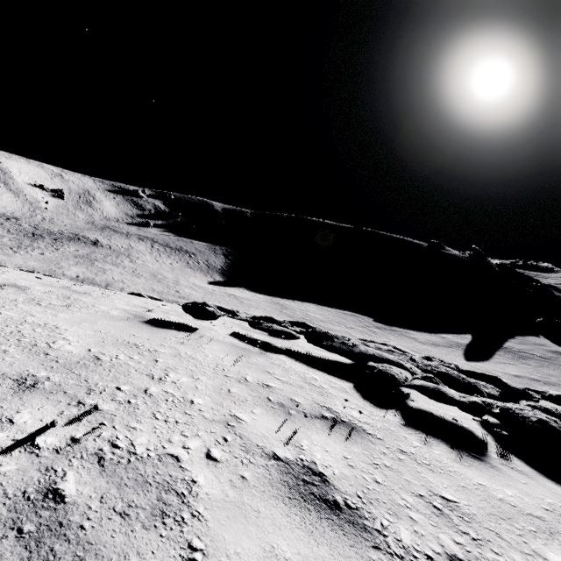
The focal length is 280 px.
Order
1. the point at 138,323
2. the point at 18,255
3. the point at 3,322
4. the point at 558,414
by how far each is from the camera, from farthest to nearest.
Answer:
1. the point at 18,255
2. the point at 558,414
3. the point at 138,323
4. the point at 3,322

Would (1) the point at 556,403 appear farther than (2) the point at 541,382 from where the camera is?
No

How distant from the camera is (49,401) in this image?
168 cm

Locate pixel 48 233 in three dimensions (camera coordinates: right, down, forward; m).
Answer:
(-47.89, -9.69, 57.94)

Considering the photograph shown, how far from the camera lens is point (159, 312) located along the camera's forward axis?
5.78 metres

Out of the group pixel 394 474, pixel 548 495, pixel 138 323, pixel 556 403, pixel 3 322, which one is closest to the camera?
pixel 394 474

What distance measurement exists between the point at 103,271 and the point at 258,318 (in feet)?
137

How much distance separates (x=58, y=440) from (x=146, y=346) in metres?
1.91

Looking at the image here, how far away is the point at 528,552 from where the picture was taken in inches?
62.9

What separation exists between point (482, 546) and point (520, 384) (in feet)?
131

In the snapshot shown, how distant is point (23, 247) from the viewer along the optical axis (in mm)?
44031

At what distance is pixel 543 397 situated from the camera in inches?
501

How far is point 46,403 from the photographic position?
1655 mm

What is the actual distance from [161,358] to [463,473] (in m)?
2.92

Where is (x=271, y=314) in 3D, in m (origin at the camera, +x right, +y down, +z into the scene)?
(-1.36, 4.97, 41.31)

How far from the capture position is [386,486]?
180 centimetres

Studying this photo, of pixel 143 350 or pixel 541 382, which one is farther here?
pixel 541 382

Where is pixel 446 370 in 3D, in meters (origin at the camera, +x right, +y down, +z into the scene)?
(3.70, 2.00, 6.25)

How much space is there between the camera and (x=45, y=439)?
138cm

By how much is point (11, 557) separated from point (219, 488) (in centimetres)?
76

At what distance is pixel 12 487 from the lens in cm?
112

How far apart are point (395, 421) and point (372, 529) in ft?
6.23

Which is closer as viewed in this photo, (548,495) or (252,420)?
(252,420)
